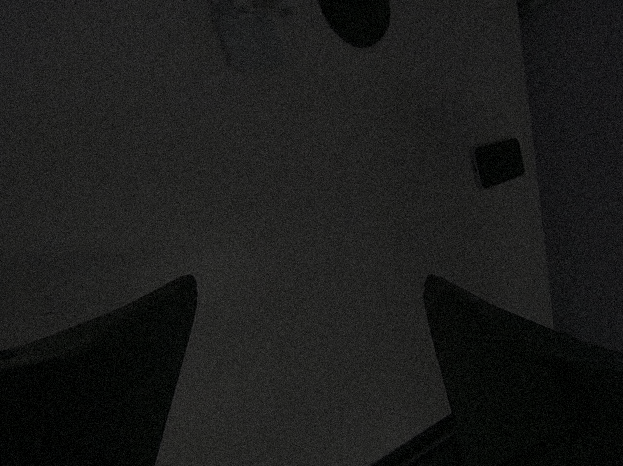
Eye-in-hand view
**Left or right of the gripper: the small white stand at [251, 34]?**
Left.

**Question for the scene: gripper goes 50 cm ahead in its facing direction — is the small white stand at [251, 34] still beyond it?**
No.

